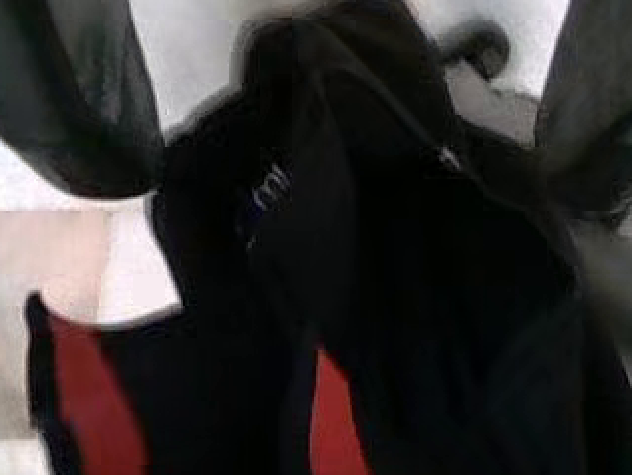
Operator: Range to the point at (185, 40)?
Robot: 719 mm
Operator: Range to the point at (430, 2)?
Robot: 719 mm
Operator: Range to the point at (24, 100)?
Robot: 69 mm
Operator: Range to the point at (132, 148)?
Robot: 86 mm
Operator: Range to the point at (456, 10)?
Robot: 725 mm
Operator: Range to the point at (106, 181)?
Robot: 90 mm
